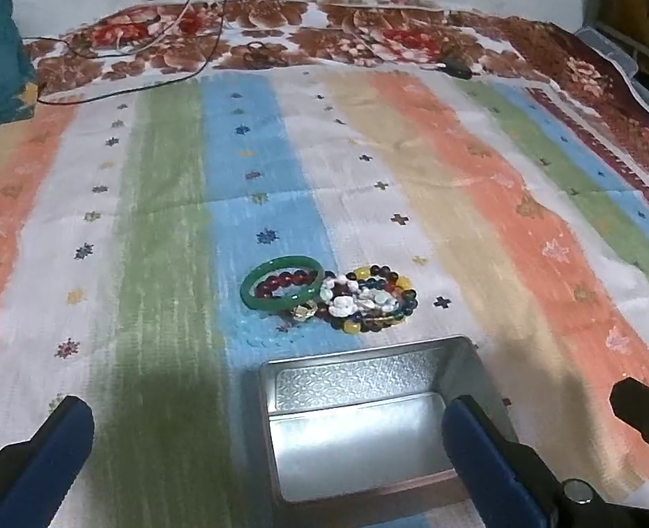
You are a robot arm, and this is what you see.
| the spot at (x=18, y=297) depth value | 13.1 inches |
| depth at the spot at (x=401, y=273) | 16.1 inches |
| depth to the spot at (x=145, y=371) | 11.8 inches |
| distance camera to the spot at (x=137, y=389) | 11.3 inches |
| the spot at (x=355, y=72)-the spot at (x=341, y=274) closer to camera | the spot at (x=341, y=274) |
| depth reading for the spot at (x=15, y=434) | 9.4 inches |
